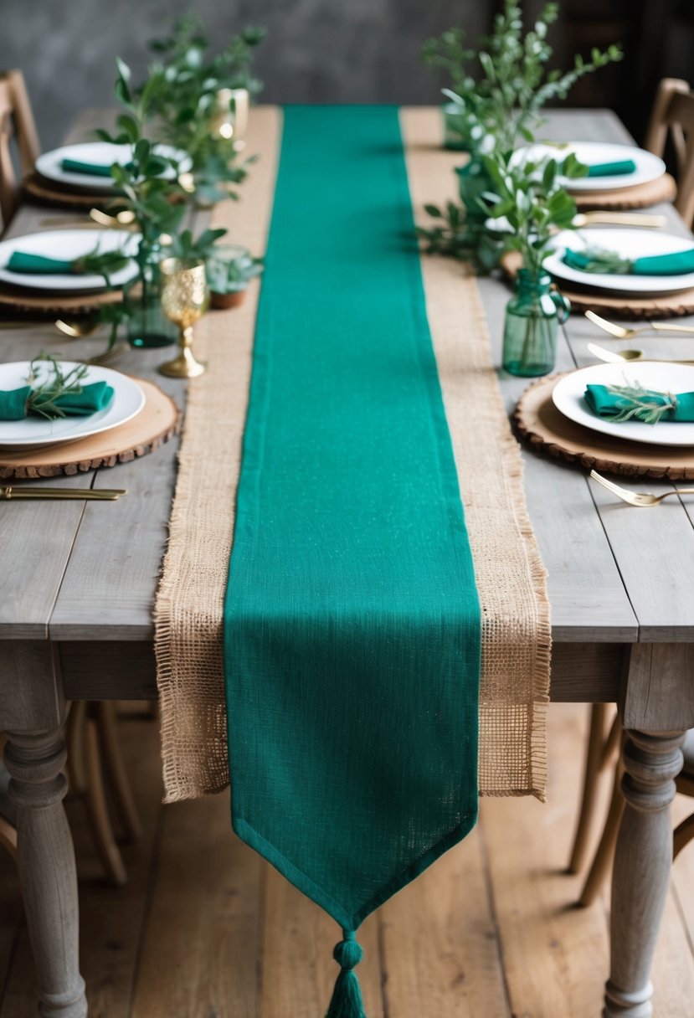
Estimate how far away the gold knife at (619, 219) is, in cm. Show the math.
Edge pixels: (574, 219), (666, 219)
Real span parallel to the image plane ≈ 17.6 cm
Apparent span = 666 − 574 = 92 px
Focal length ≈ 1210 px
Distance = focal length × real span ÷ apparent span = 1210 × 17.6 ÷ 92 = 231.5 cm
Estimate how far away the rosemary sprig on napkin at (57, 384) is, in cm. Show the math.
Edge pixels: (49, 357), (49, 419)
Real span parallel to the image plane ≈ 8.0 cm
Apparent span = 419 − 357 = 62 px
Distance = focal length × real span ÷ apparent span = 1210 × 8.0 ÷ 62 = 156.1 cm
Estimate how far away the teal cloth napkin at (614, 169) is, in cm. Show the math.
Edge pixels: (587, 171), (636, 166)
Real span parallel to the image plane ≈ 10.0 cm
Apparent span = √((636 − 587)² + (171 − 166)²) = 49 px
Distance = focal length × real span ÷ apparent span = 1210 × 10.0 ÷ 49 = 246.9 cm
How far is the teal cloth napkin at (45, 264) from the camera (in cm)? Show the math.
Edge pixels: (7, 261), (77, 272)
Real span parallel to the image plane ≈ 11.7 cm
Apparent span = √((77 − 7)² + (272 − 261)²) = 71 px
Distance = focal length × real span ÷ apparent span = 1210 × 11.7 ÷ 71 = 199.4 cm
